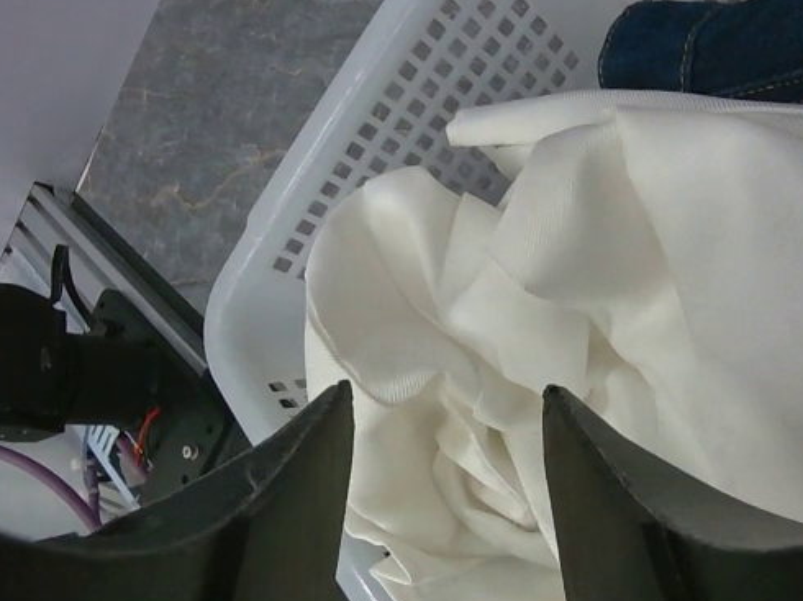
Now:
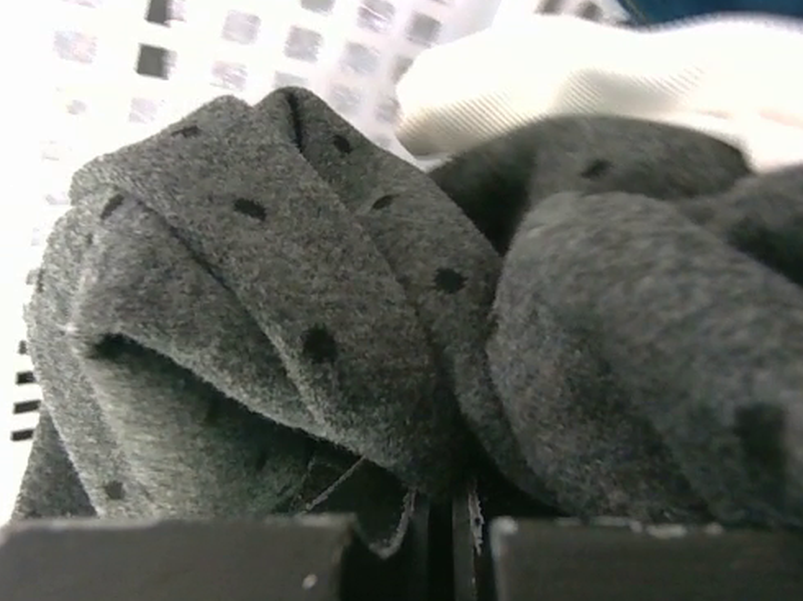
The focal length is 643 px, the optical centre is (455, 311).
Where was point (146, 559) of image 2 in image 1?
on the gripper
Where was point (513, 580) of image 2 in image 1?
on the gripper
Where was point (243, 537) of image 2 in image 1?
on the gripper
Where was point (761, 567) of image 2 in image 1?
on the gripper
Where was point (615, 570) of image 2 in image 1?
on the gripper
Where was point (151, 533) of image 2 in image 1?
on the gripper
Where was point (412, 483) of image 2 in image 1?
on the gripper
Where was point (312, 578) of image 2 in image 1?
on the gripper
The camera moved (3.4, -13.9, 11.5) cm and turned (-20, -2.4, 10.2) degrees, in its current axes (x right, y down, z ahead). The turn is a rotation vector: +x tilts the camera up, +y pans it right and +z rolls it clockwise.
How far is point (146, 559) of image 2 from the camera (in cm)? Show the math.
Same point in image 1: it moves with the camera, so can't triangulate
Depth ≈ 3.3 cm
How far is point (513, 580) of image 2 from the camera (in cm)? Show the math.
Same point in image 1: it moves with the camera, so can't triangulate
Depth ≈ 3.5 cm
